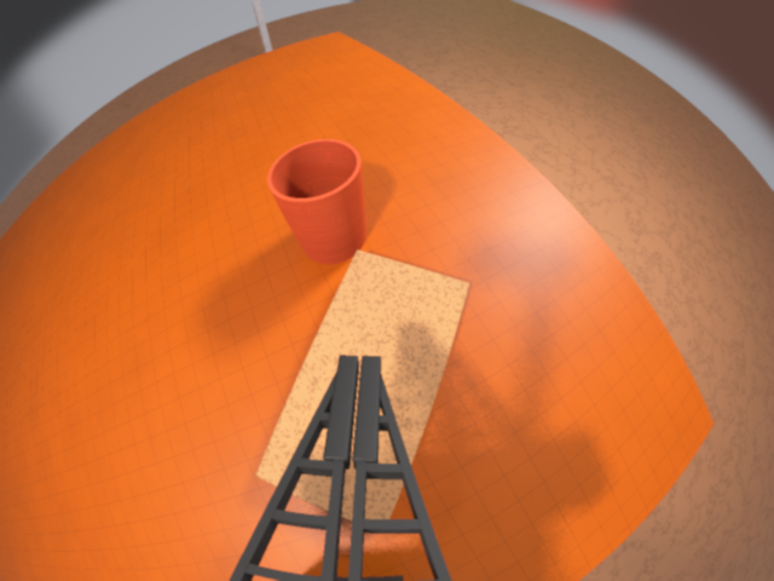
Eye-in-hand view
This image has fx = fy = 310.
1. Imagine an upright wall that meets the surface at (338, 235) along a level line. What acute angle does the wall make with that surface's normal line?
About 87°
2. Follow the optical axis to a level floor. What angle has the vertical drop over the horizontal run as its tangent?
About 63°
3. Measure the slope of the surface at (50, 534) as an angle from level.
About 0°
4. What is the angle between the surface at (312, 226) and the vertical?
About 2°
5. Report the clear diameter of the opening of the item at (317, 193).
About 6 cm
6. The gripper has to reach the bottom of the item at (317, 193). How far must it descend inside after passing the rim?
About 8 cm
